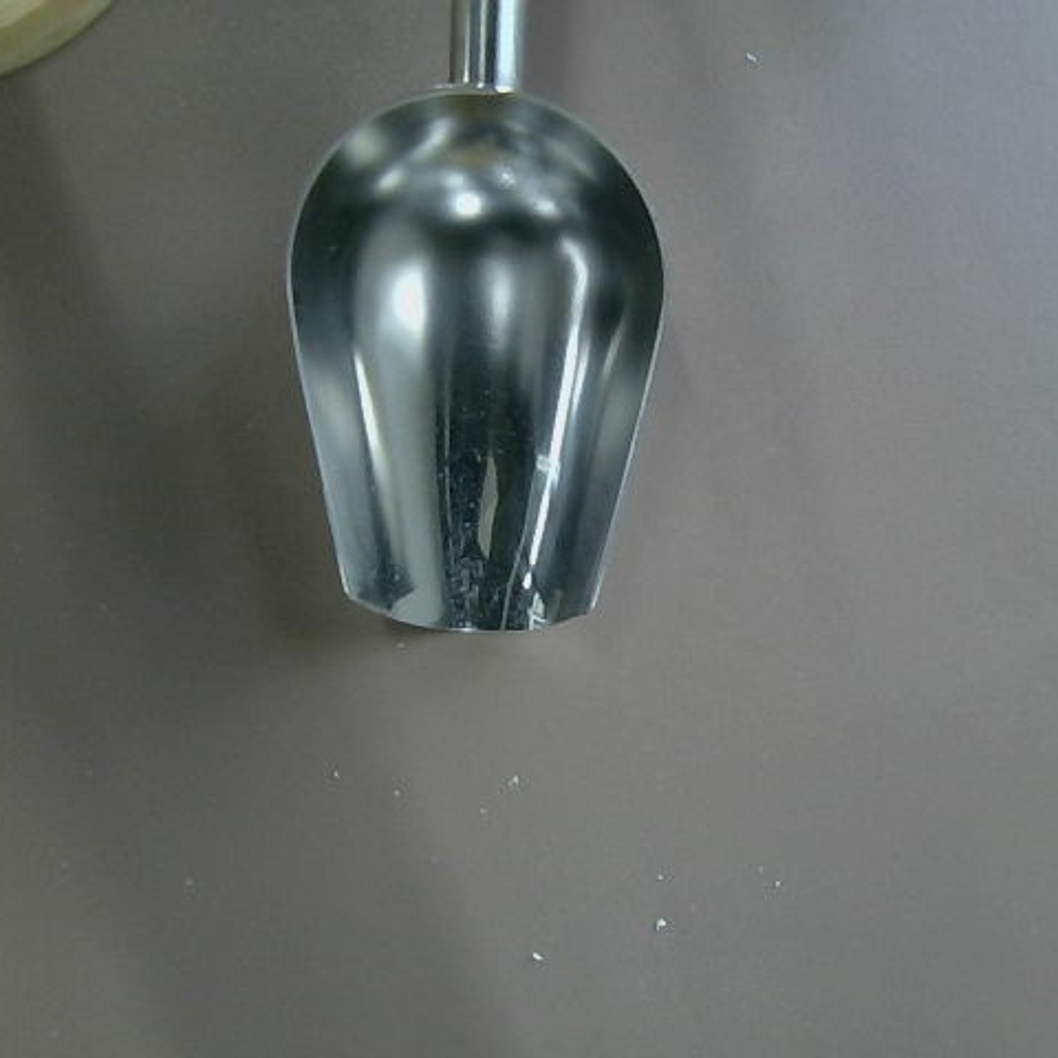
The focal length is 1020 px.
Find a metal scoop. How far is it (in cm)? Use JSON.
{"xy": [474, 281], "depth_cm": 27.4}
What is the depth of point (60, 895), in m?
0.303
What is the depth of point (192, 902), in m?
0.306
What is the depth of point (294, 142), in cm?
29.6
